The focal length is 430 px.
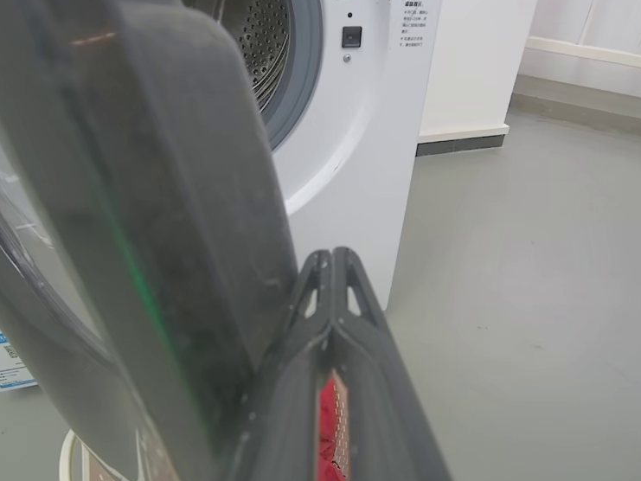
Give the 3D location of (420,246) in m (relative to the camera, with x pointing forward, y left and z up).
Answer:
(0.952, -0.227, -0.014)

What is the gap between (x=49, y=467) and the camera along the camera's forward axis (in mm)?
569

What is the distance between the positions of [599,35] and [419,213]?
127.2 centimetres

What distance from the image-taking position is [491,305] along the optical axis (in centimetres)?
81.0

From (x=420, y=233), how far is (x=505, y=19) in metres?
0.653

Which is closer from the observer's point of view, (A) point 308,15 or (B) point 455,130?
(A) point 308,15

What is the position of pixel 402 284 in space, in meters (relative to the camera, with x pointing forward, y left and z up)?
(0.854, -0.166, -0.088)

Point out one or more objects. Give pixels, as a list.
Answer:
- door (94, 179)

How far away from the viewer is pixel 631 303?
81.5cm

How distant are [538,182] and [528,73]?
818mm

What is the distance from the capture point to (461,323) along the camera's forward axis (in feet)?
2.550

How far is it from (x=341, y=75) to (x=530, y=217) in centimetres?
76.5

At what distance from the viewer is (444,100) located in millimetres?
1211

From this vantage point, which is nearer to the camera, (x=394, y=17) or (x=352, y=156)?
(x=394, y=17)

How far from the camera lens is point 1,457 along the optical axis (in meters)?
0.581

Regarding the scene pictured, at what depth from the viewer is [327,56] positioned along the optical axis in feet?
1.557

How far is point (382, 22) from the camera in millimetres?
456

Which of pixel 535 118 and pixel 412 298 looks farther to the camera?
pixel 535 118
